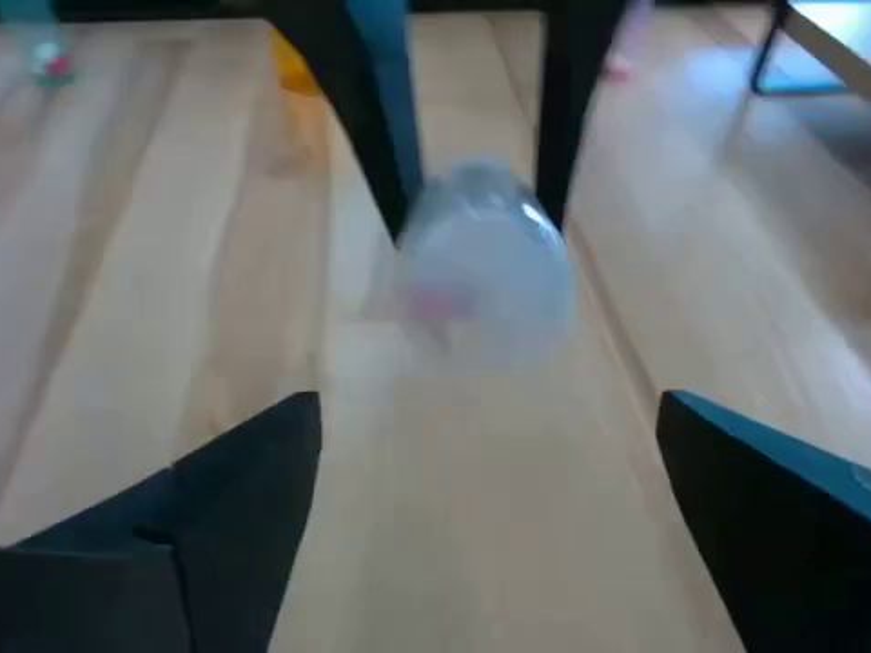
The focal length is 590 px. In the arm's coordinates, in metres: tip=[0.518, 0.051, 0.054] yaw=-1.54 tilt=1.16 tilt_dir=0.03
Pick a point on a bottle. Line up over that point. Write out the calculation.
Bottle: at (487, 265)
Where the gripper would land: (488, 562)
Gap right in the image ≈ -0.003 m
Gap up in the image ≈ 0.018 m
Image right, in the arm's axes = (cos(yaw), sin(yaw)) = (cos(-1.54), sin(-1.54)) = (0.031, -1.000)
Image up, in the arm's axes = (-sin(yaw), cos(yaw)) = (1.000, 0.031)
Move = gap right · image right + gap up · image up = -0.003 · (0.031, -1.000) + 0.018 · (1.000, 0.031) = (0.018, 0.004) m
New position = tip + move = (0.518, 0.051) + (0.018, 0.004) = (0.536, 0.055) m
Distance to move = √(0.018² + 0.004²) = 0.018 m
Already lined up (within 0.02 m)? 0.018 < 0.02, so yes
